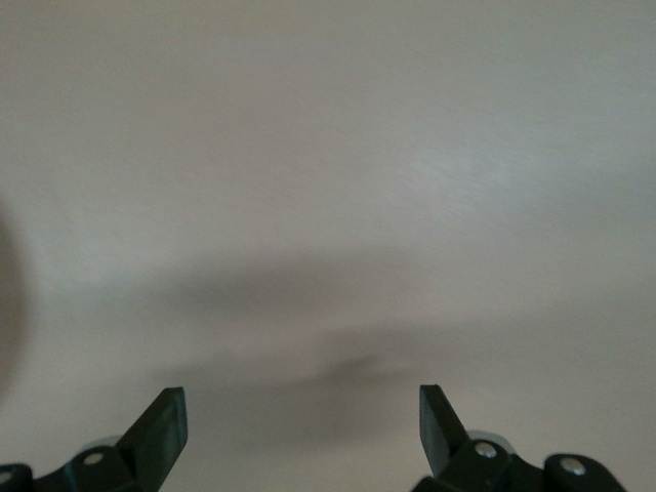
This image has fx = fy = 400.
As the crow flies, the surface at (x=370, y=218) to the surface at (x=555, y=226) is 0.10 meters.
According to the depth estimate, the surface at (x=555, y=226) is 0.21 meters from the camera.
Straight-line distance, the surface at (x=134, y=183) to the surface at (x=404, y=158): 0.15 meters.
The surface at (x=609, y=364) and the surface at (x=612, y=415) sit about 0.03 meters from each other.
